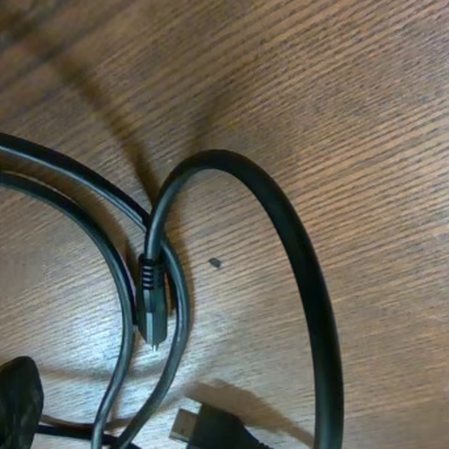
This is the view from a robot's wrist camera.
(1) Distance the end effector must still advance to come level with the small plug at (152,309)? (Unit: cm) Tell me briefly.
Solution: The small plug at (152,309): 6.9 cm.
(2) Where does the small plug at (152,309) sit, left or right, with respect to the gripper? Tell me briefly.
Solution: Left!
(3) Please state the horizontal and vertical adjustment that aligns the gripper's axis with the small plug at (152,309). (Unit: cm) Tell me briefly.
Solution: Shift 3.9 cm left and 2.9 cm down.
